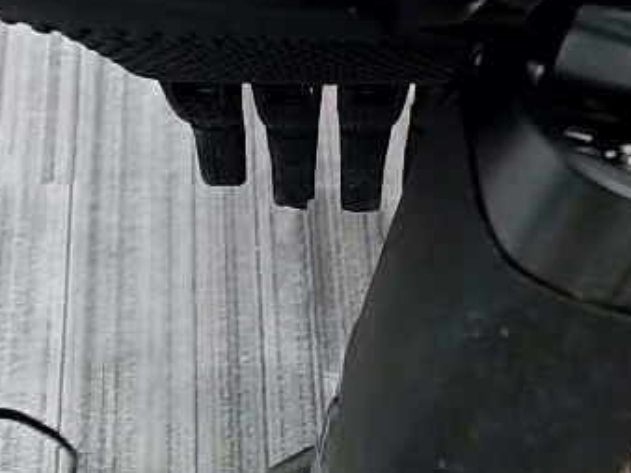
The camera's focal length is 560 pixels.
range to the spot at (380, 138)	15cm.
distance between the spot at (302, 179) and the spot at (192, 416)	38cm.
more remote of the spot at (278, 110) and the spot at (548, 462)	The spot at (278, 110).
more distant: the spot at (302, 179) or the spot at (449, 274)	The spot at (302, 179).
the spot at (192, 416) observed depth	51cm.
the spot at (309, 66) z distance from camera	8cm.
